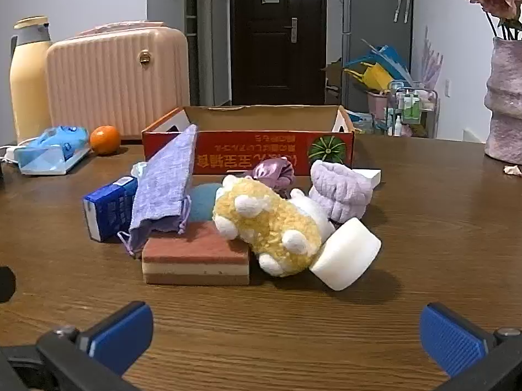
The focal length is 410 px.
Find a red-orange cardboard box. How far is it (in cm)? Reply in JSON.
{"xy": [236, 138], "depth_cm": 59.1}
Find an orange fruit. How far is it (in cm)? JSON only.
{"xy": [104, 138], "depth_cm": 71.5}
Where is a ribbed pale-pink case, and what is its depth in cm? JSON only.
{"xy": [122, 75], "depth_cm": 73.2}
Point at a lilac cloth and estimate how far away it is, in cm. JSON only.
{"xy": [163, 205], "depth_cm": 37.5}
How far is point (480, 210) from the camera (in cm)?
50.9
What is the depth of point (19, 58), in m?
0.748
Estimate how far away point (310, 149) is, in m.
0.597
